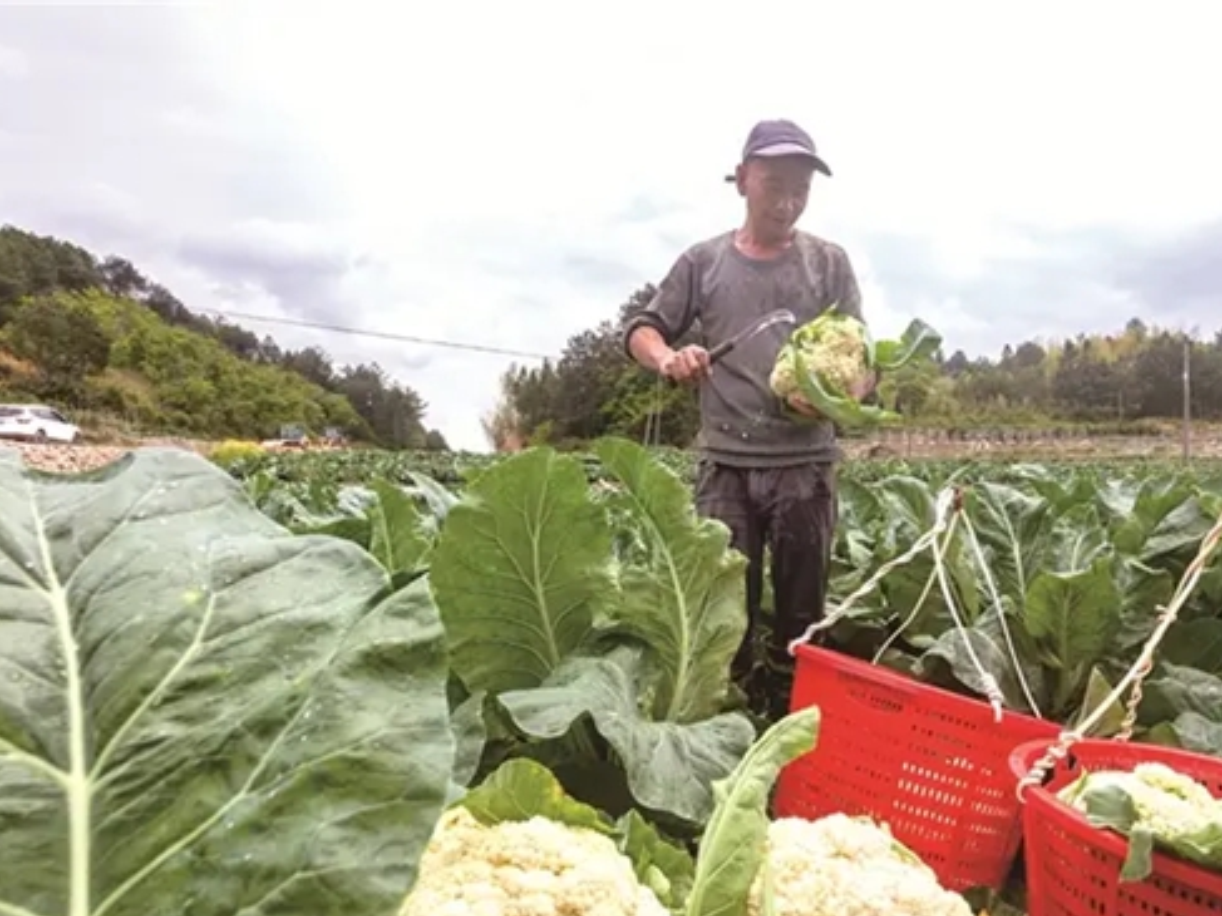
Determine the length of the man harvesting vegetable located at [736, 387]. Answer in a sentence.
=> I'd guess 1.43 metres.
